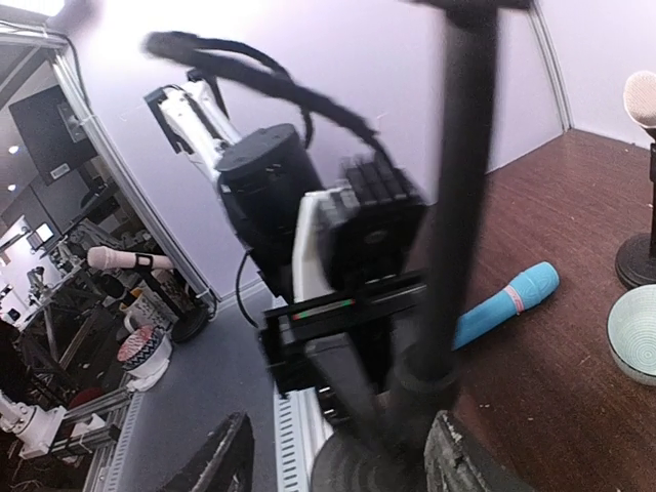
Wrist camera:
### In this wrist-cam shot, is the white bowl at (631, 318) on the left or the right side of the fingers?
Relative to my fingers, the white bowl at (631, 318) is on my right.

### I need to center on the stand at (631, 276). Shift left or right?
In the photo, the stand at (631, 276) is found to the right of the gripper.

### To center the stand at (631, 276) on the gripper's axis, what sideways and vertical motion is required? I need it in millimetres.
To center the stand at (631, 276) on the tool axis, the gripper moves 360 millimetres right and 74 millimetres down.

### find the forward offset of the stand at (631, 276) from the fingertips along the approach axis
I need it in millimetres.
Projected onto the approach axis, the distance from the fingertips to the stand at (631, 276) comes to 208 millimetres.

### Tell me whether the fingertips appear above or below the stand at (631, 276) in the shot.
The fingertips appear below the stand at (631, 276) in the shot.

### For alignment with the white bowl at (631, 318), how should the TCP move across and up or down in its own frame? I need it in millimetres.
To center the white bowl at (631, 318) on the tool axis, the gripper moves 290 millimetres right and 79 millimetres down.

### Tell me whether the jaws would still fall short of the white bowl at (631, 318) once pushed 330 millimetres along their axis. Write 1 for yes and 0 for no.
0

